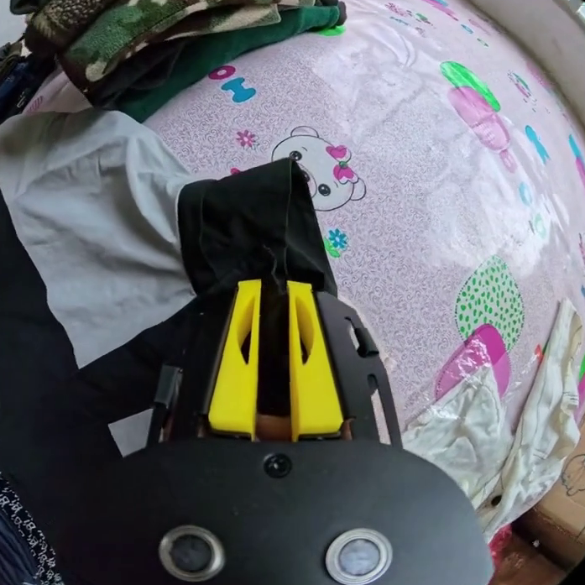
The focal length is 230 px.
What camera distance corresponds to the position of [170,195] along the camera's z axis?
0.181 metres

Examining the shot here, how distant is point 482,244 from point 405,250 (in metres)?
0.131

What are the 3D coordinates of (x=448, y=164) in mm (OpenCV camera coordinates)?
(232, -181, 270)

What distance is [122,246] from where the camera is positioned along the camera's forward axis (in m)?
0.199

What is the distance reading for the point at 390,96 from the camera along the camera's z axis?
272mm

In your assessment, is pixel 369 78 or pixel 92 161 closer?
pixel 92 161

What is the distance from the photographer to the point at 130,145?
0.588 feet

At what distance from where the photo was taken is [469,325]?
0.886 feet

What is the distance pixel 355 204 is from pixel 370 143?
0.325 ft

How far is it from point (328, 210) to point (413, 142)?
0.178m

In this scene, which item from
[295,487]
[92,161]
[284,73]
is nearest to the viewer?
[295,487]

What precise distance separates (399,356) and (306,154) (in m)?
0.269

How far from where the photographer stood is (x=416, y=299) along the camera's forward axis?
10.51 inches

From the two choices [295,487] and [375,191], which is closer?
[295,487]

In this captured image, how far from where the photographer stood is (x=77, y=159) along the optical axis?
0.171 meters

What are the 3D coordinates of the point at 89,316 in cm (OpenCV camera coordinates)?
(-23.6, 3.1, 20.9)

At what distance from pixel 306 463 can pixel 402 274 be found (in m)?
0.262

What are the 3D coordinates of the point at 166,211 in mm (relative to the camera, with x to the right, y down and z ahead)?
(-113, -72, 185)

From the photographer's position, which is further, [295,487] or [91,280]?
[91,280]

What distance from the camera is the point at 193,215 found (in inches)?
6.86

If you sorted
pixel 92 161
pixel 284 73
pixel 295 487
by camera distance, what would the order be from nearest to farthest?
pixel 295 487, pixel 92 161, pixel 284 73

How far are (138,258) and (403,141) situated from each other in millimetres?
366

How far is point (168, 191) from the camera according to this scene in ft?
0.599
